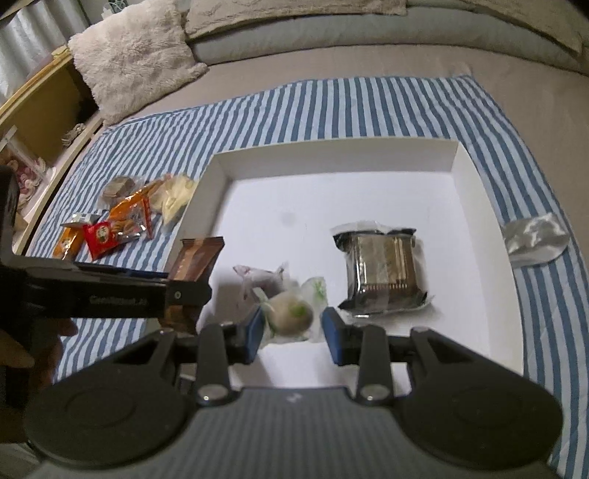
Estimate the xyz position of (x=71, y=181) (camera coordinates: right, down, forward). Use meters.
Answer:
(-0.560, -0.177, 0.496)

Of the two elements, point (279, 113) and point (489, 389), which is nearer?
point (489, 389)

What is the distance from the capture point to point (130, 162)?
1.607 ft

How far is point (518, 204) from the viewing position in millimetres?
249

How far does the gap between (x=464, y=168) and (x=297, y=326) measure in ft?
0.913

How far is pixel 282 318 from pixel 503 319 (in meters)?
0.195

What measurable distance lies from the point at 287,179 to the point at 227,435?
33.8 centimetres

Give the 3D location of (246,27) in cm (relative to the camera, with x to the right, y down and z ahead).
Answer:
(-15.3, -70.2, 63.6)

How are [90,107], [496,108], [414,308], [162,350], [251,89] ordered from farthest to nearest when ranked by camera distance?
1. [90,107]
2. [251,89]
3. [496,108]
4. [414,308]
5. [162,350]

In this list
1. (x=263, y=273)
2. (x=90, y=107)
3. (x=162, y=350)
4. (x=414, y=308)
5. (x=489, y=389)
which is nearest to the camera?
(x=489, y=389)

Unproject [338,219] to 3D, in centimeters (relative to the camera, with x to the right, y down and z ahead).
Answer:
(4.9, -3.7, 30.5)

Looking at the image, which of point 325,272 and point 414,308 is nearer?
point 414,308

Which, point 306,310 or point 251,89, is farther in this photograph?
point 251,89

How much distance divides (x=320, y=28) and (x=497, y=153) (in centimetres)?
65.9

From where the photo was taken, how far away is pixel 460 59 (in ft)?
1.674

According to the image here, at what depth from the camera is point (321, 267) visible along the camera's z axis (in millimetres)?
278

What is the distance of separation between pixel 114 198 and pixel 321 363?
42.7 cm

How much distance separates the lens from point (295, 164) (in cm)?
34.6

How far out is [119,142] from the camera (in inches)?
21.04

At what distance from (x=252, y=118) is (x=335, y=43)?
0.469m

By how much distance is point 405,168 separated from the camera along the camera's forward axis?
0.320 metres

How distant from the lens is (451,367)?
0.201 ft

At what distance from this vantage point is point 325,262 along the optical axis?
11.01 inches
